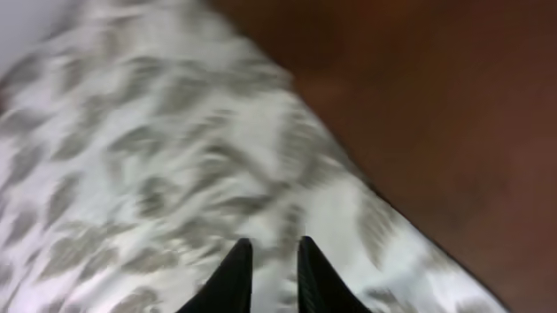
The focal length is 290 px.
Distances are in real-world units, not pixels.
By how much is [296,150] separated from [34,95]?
14.87 inches

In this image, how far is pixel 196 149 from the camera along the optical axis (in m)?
0.330

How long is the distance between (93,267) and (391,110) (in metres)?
0.393

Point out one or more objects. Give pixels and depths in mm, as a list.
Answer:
- garment (153, 156): 342 mm

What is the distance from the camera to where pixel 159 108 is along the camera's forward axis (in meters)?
0.345

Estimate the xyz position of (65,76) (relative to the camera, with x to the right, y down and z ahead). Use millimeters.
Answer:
(-289, -109, 381)

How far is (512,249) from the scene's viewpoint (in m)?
0.257

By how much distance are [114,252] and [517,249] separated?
422mm

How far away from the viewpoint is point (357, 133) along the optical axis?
0.966 ft

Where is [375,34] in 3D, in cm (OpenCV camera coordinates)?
(10.1, -12.8, 29.8)

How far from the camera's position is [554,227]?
25.1 centimetres

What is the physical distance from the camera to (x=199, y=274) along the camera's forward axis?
318 millimetres

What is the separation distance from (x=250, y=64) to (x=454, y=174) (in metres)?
0.239

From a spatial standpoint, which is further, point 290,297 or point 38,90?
point 38,90

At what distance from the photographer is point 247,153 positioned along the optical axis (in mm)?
315

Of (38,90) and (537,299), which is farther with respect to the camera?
(38,90)

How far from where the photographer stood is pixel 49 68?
1.274 feet
